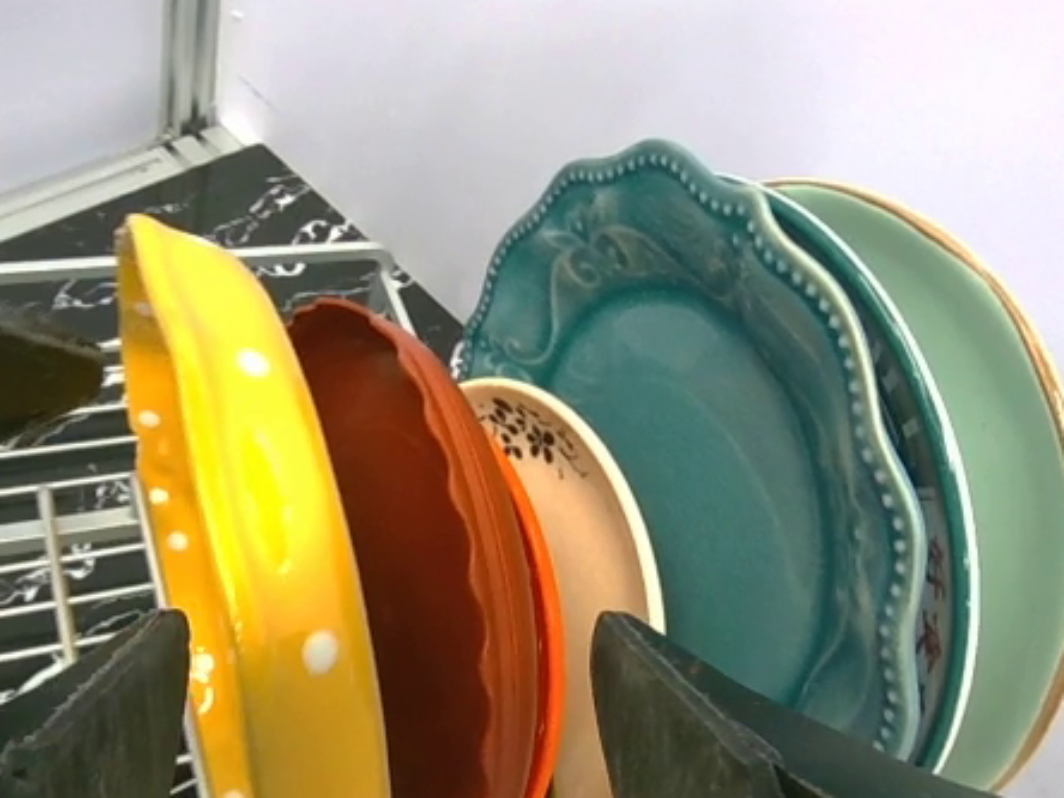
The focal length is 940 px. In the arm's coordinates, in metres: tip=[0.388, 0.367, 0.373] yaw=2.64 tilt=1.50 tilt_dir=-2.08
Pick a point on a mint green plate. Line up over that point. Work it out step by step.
Mint green plate: at (1036, 526)
Going straight down, the gripper lands at: (369, 671)
Offset right in the picture ≈ 0.142 m
Offset up in the picture ≈ 0.043 m
Picture right, in the arm's axes = (cos(yaw), sin(yaw)) = (cos(2.64), sin(2.64)) = (-0.877, 0.481)
Picture up, in the arm's axes = (-sin(yaw), cos(yaw)) = (-0.481, -0.877)
Move = offset right · picture right + offset up · picture up = 0.142 · (-0.877, 0.481) + 0.043 · (-0.481, -0.877) = (-0.145, 0.031) m
Goal = tip + move = (0.388, 0.367) + (-0.145, 0.031) = (0.243, 0.398) m
Length of the move = √((-0.145)² + 0.031²) = 0.148 m
Lined up before moving (within 0.02 m)? 0.148 ≥ 0.02, so no
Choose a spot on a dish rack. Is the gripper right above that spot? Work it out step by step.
Dish rack: at (17, 566)
Going straight down, the gripper lands at: (369, 671)
Offset right in the picture ≈ -0.135 m
Offset up in the picture ≈ 0.209 m
Picture right, in the arm's axes = (cos(yaw), sin(yaw)) = (cos(2.64), sin(2.64)) = (-0.877, 0.481)
Picture up, in the arm's axes = (-sin(yaw), cos(yaw)) = (-0.481, -0.877)
Move = offset right · picture right + offset up · picture up = -0.135 · (-0.877, 0.481) + 0.209 · (-0.481, -0.877) = (0.018, -0.248) m
Goal = tip + move = (0.388, 0.367) + (0.018, -0.248) = (0.406, 0.119) m
Length of the move = √(0.018² + (-0.248)²) = 0.249 m
Lined up (within 0.02 m)? 0.249 ≥ 0.02, so no
